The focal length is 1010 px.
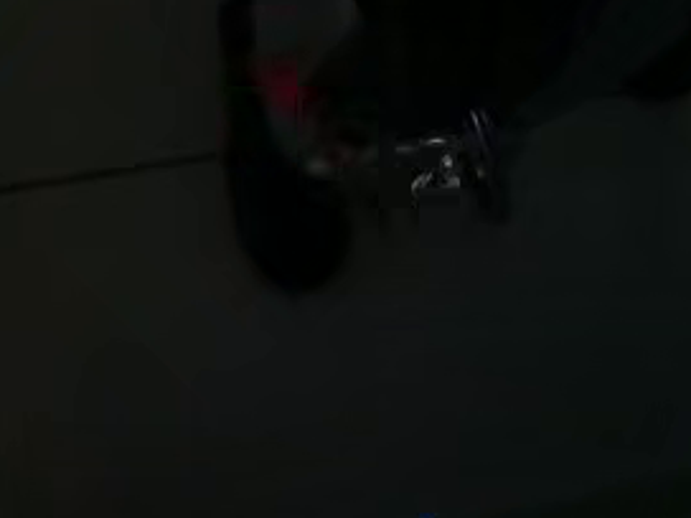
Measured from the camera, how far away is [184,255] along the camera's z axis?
0.620m

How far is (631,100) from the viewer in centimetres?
67.4

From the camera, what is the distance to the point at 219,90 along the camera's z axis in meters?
0.616

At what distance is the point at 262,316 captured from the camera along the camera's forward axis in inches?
24.64

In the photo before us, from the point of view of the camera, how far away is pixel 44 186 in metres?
0.613

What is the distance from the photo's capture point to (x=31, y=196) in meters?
0.612

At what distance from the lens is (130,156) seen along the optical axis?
0.614 metres
